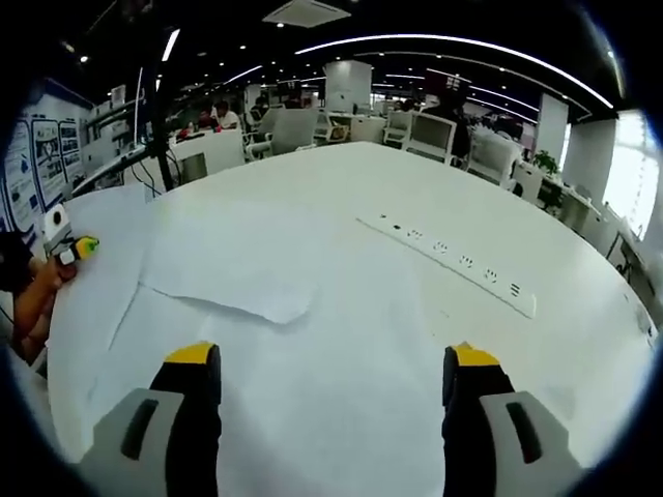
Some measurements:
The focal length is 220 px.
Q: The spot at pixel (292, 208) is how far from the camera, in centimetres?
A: about 35.4 centimetres
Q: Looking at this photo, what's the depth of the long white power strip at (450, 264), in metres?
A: about 0.251 metres
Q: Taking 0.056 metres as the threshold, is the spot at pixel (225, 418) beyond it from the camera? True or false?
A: true
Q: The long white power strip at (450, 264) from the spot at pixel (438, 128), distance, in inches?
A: about 73.6 inches
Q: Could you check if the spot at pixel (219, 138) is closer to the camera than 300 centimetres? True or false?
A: true
